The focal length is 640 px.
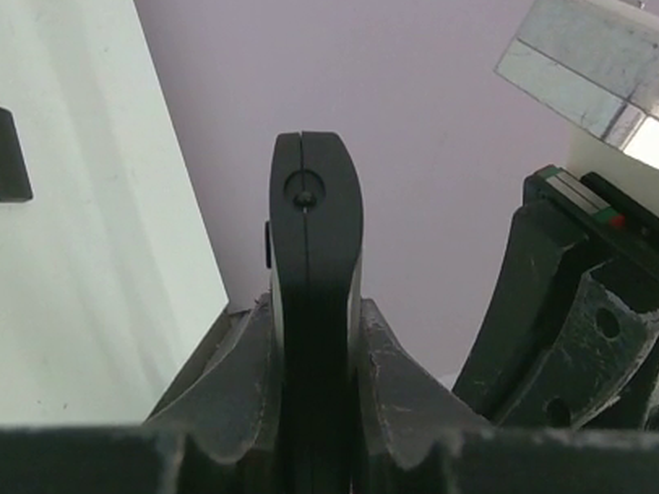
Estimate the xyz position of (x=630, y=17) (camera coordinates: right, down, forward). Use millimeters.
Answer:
(61, -47, 125)

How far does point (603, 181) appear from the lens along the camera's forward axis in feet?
0.588

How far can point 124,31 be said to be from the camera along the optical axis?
0.632 meters

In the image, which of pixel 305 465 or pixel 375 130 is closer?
pixel 305 465

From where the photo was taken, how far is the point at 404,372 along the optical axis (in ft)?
0.326

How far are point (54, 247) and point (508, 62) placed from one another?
339 millimetres

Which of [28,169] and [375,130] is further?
[375,130]

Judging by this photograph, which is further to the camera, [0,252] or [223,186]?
[223,186]

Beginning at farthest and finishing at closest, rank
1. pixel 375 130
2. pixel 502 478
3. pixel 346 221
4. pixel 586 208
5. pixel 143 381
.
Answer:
pixel 375 130
pixel 143 381
pixel 586 208
pixel 346 221
pixel 502 478

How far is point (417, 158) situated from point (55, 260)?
492 millimetres

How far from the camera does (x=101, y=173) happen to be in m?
0.498

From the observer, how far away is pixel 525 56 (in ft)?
0.466

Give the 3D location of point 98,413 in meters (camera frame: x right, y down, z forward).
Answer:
(-0.146, 0.105, 0.406)

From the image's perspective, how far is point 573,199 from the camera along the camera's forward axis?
17.6cm

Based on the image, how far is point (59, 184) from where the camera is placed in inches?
16.91

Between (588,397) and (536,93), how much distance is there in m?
0.081

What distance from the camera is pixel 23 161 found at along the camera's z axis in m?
0.382

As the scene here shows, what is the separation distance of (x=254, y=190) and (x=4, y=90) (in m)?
0.427

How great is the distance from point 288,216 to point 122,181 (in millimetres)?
480

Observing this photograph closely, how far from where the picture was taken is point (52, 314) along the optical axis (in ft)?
1.255

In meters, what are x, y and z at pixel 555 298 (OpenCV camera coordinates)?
(0.062, 0.014, 0.174)

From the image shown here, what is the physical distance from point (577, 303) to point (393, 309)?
672 mm

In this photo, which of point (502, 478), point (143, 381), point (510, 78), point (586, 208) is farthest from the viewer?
point (143, 381)
